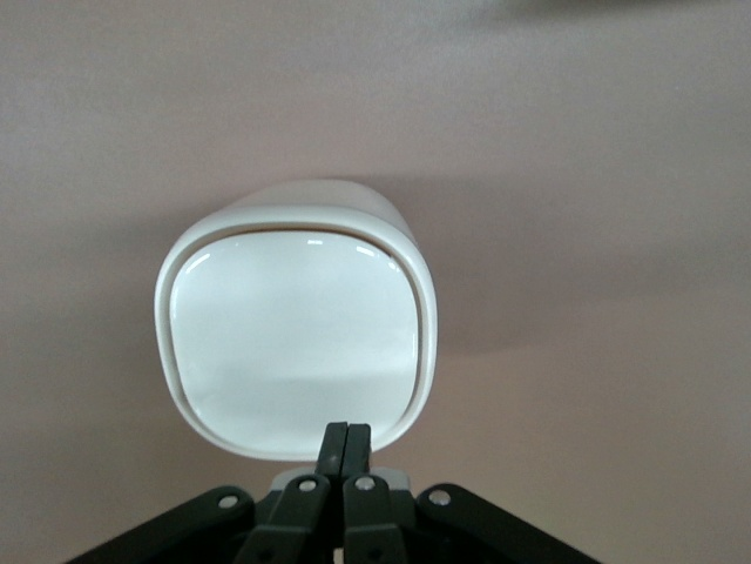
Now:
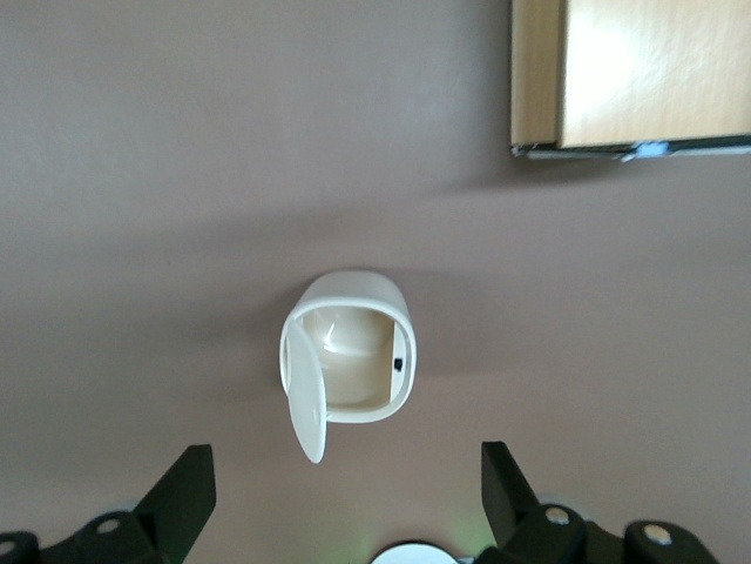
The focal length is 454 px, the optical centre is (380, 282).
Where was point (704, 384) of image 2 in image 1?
out of view
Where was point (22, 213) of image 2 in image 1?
out of view
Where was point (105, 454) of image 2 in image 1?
out of view
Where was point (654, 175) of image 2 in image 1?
out of view
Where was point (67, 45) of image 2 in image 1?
out of view
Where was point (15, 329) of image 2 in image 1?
out of view
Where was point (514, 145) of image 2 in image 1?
out of view
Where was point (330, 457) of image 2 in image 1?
hidden
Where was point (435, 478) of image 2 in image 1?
hidden
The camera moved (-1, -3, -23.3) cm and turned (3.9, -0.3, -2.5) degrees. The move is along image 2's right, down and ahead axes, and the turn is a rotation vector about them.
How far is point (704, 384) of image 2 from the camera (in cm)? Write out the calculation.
Match in image 1: out of view, so can't triangulate
Depth by eye ≈ 58.9 cm
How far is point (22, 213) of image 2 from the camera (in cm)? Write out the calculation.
Match in image 1: out of view, so can't triangulate
Depth by eye ≈ 52.7 cm
